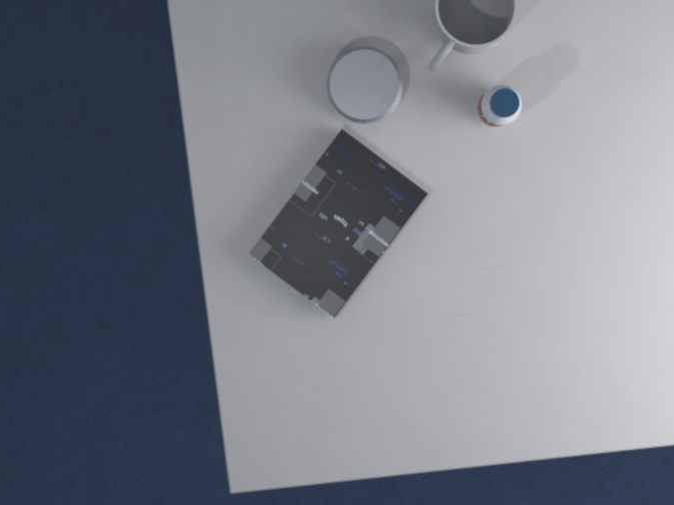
I'm checking: the can at (364,84) further than 2 metres from the camera? Answer yes or no.
Answer: no
Please report the distance between the lens and the bottle at (498,106).
Answer: 1.24 metres
Judge whether the book at (338,223) lies more than 2 metres away from the camera. Answer yes or no.
Answer: no
Relative to the camera, is the spot at pixel (381,169) nearer than the spot at pixel (59,392)? Answer yes or no.
Answer: yes
